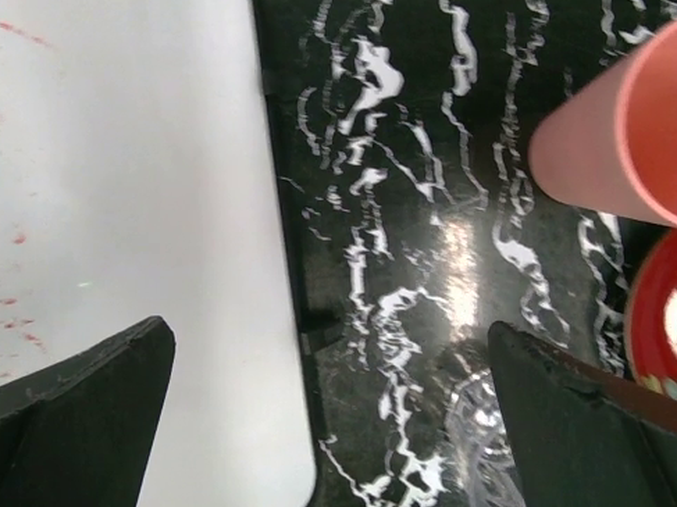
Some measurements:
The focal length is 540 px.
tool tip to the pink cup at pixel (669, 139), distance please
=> 9.6 inches
